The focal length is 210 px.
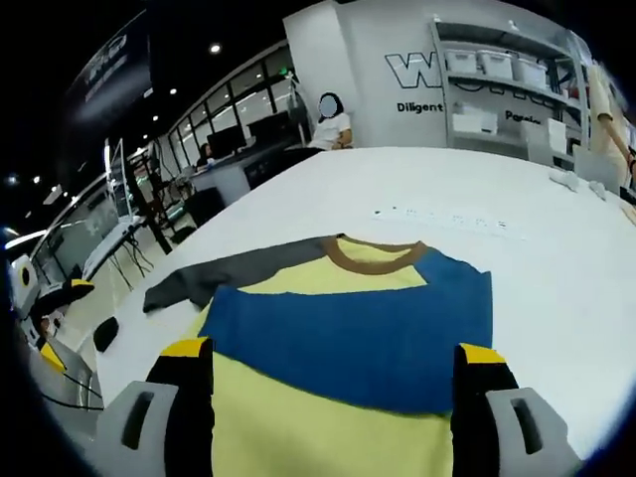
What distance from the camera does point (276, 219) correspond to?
439 millimetres

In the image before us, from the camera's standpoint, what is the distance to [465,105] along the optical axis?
130.5cm

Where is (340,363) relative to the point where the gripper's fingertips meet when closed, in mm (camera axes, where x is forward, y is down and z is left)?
(37, 44, 2)

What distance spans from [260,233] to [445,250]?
1.087 feet

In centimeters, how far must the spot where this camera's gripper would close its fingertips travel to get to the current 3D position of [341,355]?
5.8

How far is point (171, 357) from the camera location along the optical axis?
0.239ft

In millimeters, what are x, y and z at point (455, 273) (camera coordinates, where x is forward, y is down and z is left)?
(211, 28, -146)

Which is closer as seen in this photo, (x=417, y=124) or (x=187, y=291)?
(x=187, y=291)

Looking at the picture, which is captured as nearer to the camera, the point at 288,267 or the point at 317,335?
the point at 317,335

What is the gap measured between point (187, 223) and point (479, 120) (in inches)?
166.61

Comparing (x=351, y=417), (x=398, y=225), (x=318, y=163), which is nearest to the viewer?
(x=351, y=417)

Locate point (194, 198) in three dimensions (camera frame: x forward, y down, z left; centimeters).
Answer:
(218.8, -64.1, 169.9)

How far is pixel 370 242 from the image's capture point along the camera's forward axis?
0.298 meters

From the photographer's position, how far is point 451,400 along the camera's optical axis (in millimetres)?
110

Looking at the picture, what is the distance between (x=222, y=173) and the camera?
1.950 meters

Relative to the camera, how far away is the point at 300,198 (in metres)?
0.507

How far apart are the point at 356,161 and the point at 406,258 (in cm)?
55.8

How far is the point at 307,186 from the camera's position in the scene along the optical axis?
0.570m

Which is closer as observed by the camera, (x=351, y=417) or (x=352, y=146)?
(x=351, y=417)

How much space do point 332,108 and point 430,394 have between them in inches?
89.05

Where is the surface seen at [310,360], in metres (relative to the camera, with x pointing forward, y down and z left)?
(0.171, 0.101, 0.017)

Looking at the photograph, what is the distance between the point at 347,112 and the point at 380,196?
6.507ft

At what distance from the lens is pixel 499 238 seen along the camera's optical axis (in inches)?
9.55

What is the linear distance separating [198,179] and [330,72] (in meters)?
2.033

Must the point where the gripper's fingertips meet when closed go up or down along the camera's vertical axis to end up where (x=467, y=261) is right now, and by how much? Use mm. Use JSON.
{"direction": "up", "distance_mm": 39}

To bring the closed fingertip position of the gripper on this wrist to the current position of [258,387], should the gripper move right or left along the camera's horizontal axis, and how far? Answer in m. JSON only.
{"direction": "left", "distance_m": 0.077}

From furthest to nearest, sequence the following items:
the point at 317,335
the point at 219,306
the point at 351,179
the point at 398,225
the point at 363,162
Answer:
1. the point at 363,162
2. the point at 351,179
3. the point at 398,225
4. the point at 219,306
5. the point at 317,335
